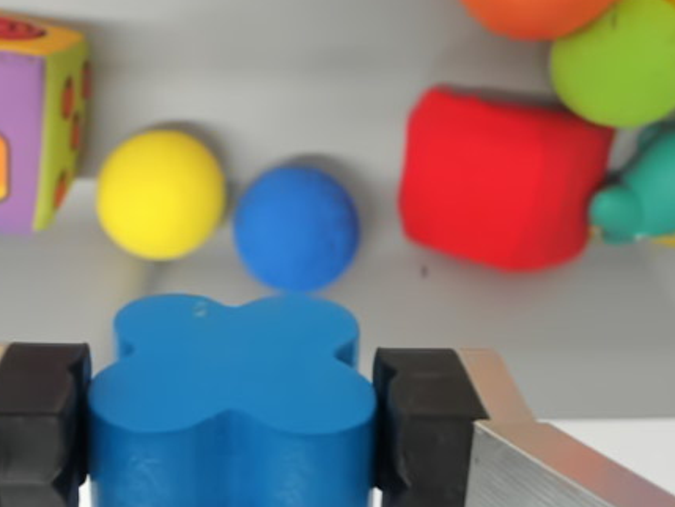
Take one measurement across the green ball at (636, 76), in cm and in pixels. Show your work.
Physical size: about 5.1 cm
Edges: (597, 21), (664, 116)
Size in the image = sqrt((664 - 597)^2 + (116 - 21)^2) = 116 px
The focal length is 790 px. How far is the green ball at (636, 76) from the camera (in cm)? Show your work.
Depth = focal length * physical size / size in the image = 790 * 5.1 / 116 = 34.7 cm
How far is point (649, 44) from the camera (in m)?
0.335
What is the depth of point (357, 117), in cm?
40.2
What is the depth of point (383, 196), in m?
0.414
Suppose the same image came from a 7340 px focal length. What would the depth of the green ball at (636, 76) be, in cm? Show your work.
Depth = focal length * physical size / size in the image = 7340 * 5.1 / 116 = 322.7 cm
